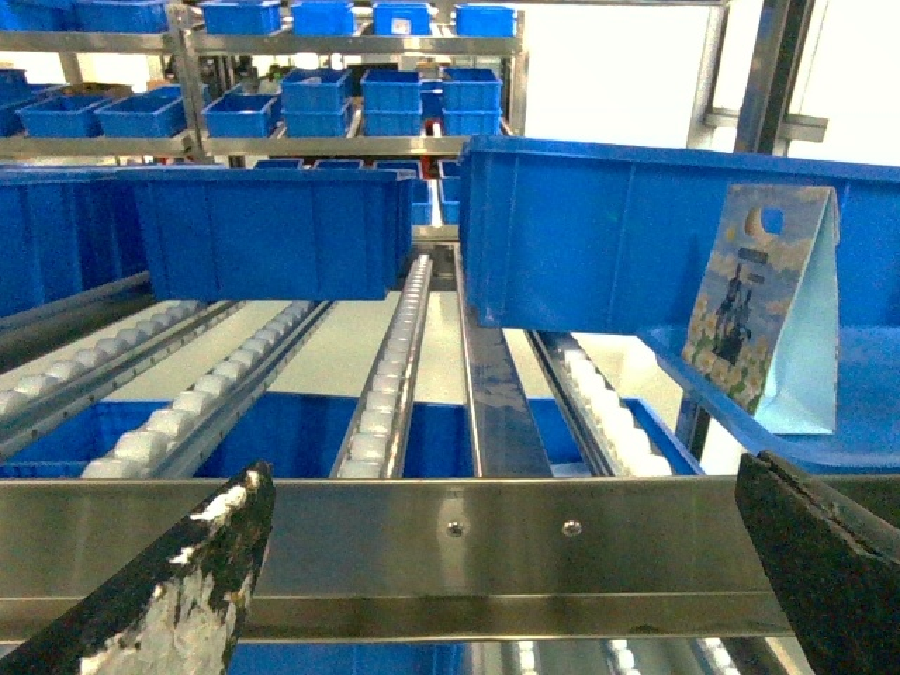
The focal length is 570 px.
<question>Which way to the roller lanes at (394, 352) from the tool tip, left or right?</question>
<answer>Left</answer>
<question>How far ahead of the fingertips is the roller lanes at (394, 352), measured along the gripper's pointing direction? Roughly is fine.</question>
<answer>15in</answer>
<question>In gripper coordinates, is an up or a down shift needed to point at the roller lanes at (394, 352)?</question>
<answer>Down</answer>
